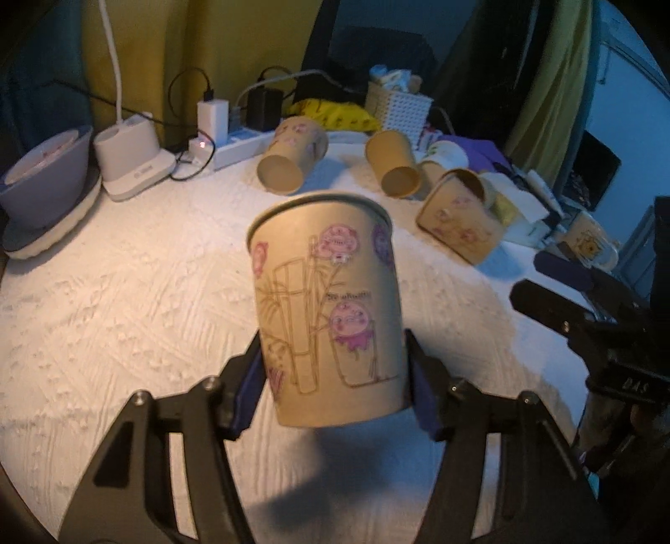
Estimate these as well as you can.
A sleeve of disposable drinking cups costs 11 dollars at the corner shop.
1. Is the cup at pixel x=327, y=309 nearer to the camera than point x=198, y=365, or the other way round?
The cup at pixel x=327, y=309
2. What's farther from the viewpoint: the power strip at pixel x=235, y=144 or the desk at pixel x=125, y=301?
The power strip
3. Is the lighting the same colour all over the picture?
No, it looks warm on the left and cooler and bluer toward the right.
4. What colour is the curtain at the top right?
Yellowish green
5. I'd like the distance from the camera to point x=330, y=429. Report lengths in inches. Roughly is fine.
5 in
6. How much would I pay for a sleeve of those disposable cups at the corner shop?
It would cost you 11 dollars.
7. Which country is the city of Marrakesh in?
Morocco
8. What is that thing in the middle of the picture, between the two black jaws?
It's a paper cup with pink and purple cartoon drawings on it.
